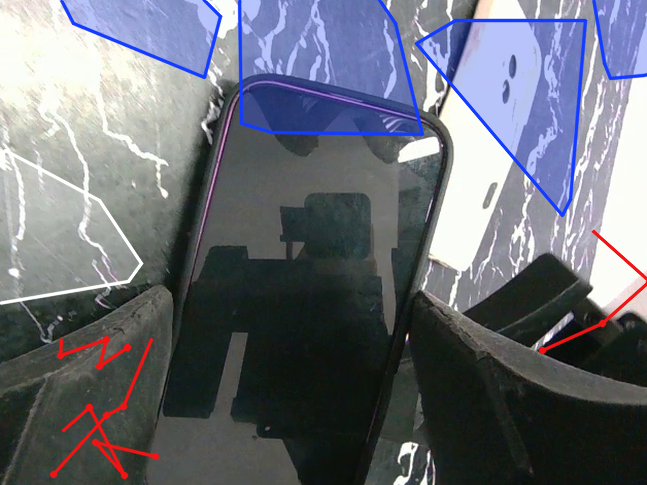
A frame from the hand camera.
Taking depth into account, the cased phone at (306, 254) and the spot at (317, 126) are 40 mm apart.
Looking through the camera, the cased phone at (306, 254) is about 140 mm away.
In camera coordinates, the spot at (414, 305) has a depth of 143 mm.
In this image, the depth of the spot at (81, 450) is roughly 82 mm.
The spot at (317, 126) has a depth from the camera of 137 mm.
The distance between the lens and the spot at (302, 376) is 142 mm.
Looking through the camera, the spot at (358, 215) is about 140 mm away.
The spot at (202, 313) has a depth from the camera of 138 mm.
